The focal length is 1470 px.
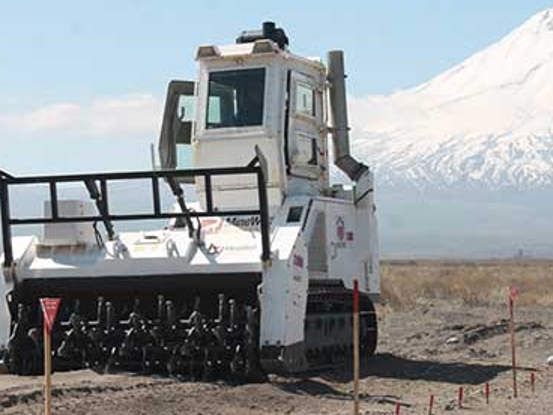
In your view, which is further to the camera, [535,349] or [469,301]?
[469,301]

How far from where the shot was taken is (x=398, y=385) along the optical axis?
19.1 meters

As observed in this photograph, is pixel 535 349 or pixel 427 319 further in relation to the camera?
pixel 427 319

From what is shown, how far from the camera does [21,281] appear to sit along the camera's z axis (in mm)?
18202

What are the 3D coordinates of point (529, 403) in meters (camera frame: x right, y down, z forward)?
(2.91, 2.26, 17.04)

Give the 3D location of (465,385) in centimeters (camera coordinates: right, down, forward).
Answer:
(246, 233, 1931)

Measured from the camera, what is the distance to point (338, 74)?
21.5 metres

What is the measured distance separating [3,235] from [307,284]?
3.78 metres

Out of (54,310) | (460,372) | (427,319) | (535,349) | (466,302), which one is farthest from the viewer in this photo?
(466,302)

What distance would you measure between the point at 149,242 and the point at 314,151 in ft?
11.9

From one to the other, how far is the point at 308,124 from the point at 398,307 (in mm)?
18535

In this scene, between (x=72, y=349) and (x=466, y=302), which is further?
(x=466, y=302)

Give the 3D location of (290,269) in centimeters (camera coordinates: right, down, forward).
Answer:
(17, 73, 1729)

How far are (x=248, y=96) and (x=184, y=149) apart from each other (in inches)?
63.1

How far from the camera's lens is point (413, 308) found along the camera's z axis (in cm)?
3808

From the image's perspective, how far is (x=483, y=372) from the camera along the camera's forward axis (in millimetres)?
20981

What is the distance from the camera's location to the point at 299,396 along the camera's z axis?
1710 cm

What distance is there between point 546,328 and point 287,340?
14234mm

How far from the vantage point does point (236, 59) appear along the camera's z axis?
65.6 ft

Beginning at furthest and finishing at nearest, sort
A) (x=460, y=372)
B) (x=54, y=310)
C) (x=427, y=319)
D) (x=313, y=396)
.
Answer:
(x=427, y=319) > (x=460, y=372) > (x=313, y=396) > (x=54, y=310)

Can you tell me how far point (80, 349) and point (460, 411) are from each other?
4.72 m

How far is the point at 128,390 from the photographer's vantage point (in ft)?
54.6

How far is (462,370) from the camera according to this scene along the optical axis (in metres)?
21.2
